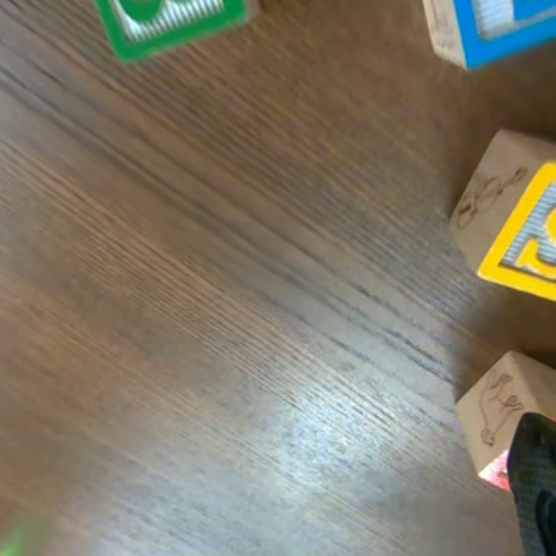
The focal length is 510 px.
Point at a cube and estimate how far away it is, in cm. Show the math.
Position in the image: (157, 21)
Endpoints: (106, 26), (234, 26)
Span in pixels = 234 - 106 = 128 px
Actual span: about 2.7 cm
Depth = focal length * actual span / span in pixels = 510 * 2.7 / 128 = 10.8 cm
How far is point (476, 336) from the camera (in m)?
0.165
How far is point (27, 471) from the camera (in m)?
0.235
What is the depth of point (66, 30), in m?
0.138
